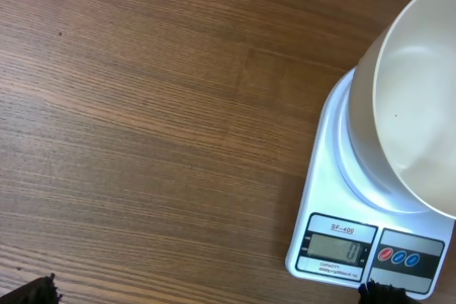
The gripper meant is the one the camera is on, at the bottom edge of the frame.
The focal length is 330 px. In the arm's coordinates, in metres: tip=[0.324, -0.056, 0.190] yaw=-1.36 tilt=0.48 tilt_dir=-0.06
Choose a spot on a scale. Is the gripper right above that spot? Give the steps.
Scale: at (371, 236)
Where the gripper would land: (187, 219)
Error right in the image ≈ 0.168 m
Error up in the image ≈ -0.014 m
Image right, in the arm's axes = (cos(yaw), sin(yaw)) = (cos(-1.36), sin(-1.36)) = (0.209, -0.978)
Image up, in the arm's axes = (-sin(yaw), cos(yaw)) = (0.978, 0.209)
Move = error right * image right + error up * image up = 0.168 * (0.209, -0.978) + (-0.014) * (0.978, 0.209) = (0.021, -0.167) m
New position = tip + move = (0.324, -0.056) + (0.021, -0.167) = (0.345, -0.223) m
Distance to move = sqrt(0.021^2 + (-0.167)^2) = 0.168 m
Lined up (within 0.02 m)? 0.168 >= 0.02, so no
